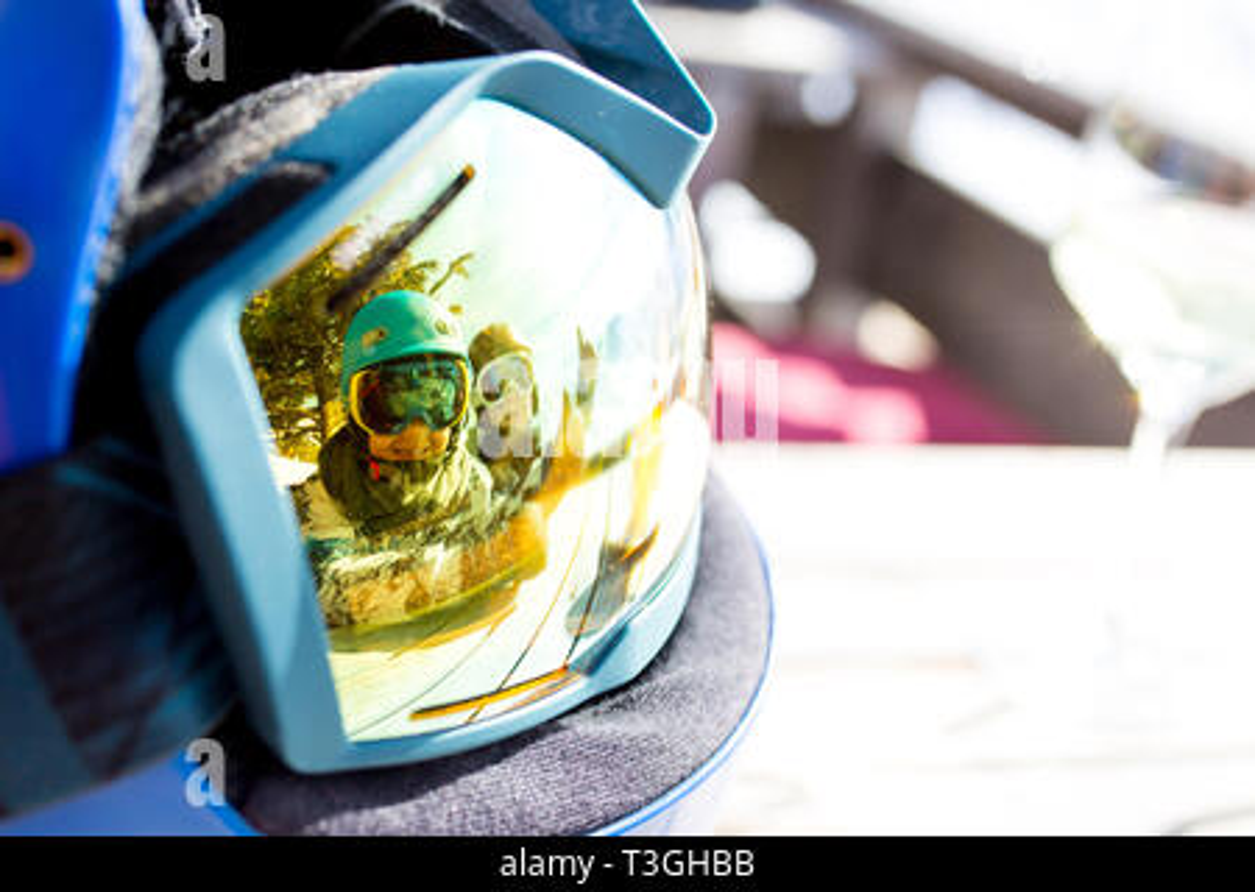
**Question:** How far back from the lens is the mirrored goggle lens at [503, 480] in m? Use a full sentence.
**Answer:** The camera is separated from the mirrored goggle lens at [503, 480] by 0.253 meters.

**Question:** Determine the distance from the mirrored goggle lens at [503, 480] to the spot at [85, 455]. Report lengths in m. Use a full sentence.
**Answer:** A straight line from the mirrored goggle lens at [503, 480] to the spot at [85, 455] would be 0.069 meters long.

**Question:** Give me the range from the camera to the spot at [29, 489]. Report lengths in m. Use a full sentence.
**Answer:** The z-distance from the camera to the spot at [29, 489] is 0.204 meters.

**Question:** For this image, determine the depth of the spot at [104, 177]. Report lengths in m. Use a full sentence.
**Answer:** Measured from the camera, the spot at [104, 177] is 0.205 meters away.

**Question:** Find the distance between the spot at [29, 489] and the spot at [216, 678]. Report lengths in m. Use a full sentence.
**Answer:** The estimated distance from the spot at [216, 678] to the spot at [29, 489] is 0.037 meters.

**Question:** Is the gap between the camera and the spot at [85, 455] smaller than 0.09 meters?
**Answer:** no

